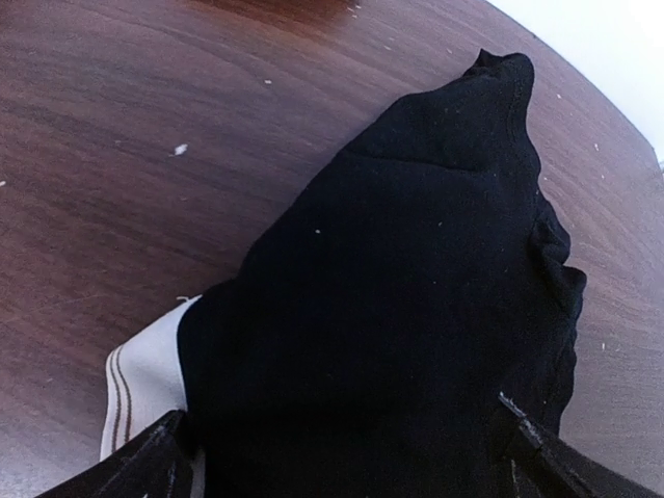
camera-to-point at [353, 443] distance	109 mm
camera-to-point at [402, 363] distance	124 mm
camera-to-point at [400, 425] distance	116 mm
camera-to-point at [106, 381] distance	96 mm
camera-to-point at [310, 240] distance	128 mm
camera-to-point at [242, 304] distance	112 mm
